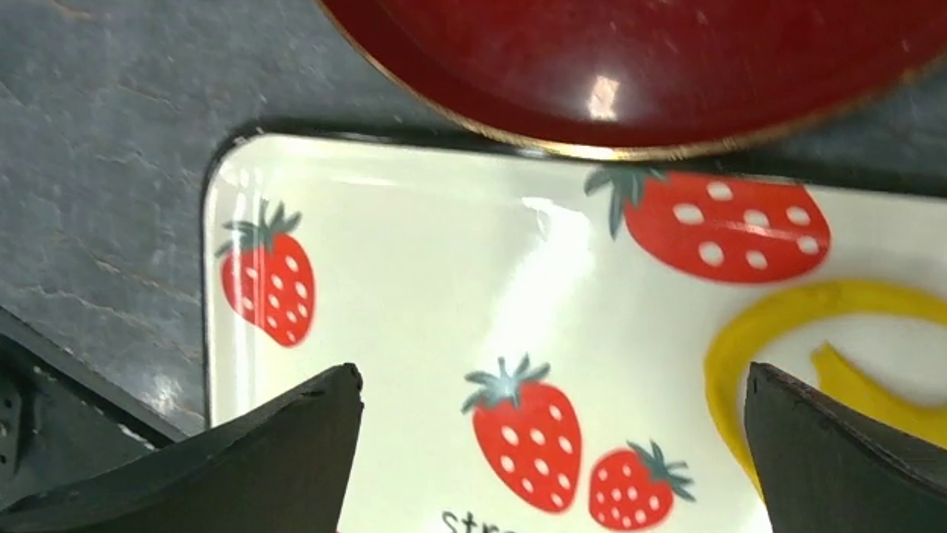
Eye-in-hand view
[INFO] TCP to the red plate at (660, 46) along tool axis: 119 mm.
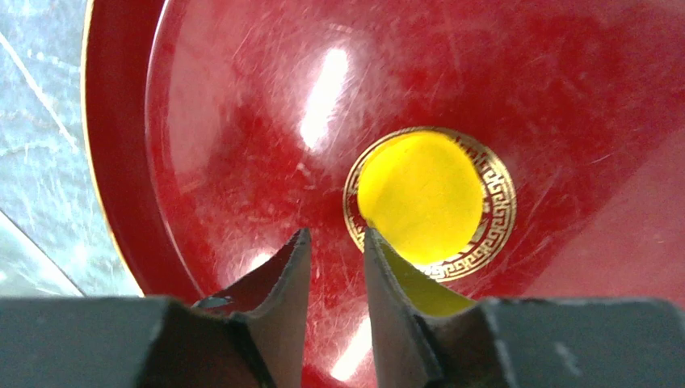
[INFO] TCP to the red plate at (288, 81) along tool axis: 48 mm.
